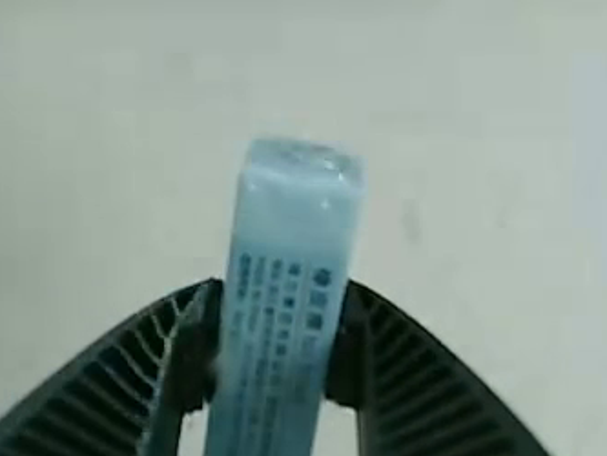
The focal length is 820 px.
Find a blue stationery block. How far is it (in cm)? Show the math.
Pixel: (281, 334)
Edge pixels: (220, 339), (330, 356)
Apparent size = sqrt((330 - 220)^2 + (356 - 339)^2) = 111 px
Actual size: about 1.7 cm
Depth = focal length * actual size / apparent size = 820 * 1.7 / 111 = 12.6 cm
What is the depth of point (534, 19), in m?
0.422
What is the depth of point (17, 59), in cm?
42.2
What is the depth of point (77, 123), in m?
0.404
